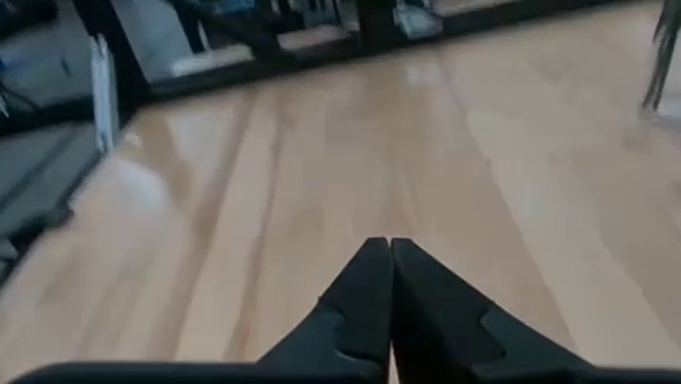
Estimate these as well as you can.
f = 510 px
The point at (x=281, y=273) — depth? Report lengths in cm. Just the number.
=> 36.4
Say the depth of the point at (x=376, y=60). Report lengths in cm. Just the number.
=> 67.6
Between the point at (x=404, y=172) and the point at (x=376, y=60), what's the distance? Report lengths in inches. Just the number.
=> 11.4
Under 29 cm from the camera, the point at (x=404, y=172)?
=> Nope.
